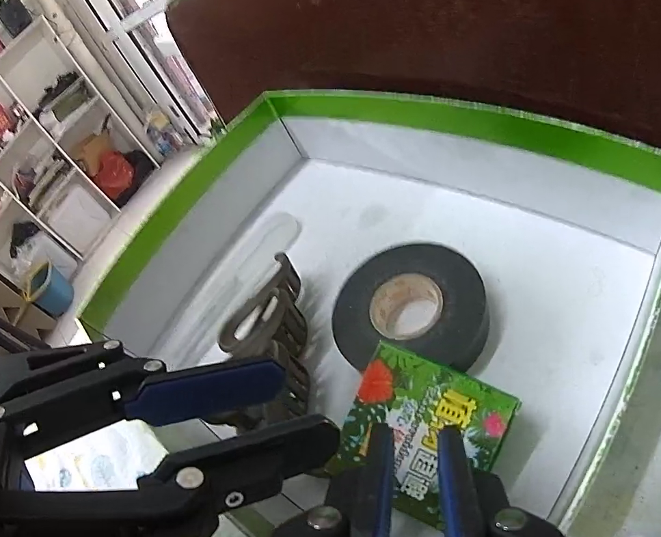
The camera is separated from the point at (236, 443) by 10 centimeters.
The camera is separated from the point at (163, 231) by 27 centimeters.
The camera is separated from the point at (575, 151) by 16 centimeters.
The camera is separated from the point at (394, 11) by 19 centimeters.
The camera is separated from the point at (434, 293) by 19 centimeters.
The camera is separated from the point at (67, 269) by 195 centimeters.
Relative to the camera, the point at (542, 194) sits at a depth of 20 centimeters.
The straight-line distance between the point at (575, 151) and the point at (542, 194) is 4 centimeters.
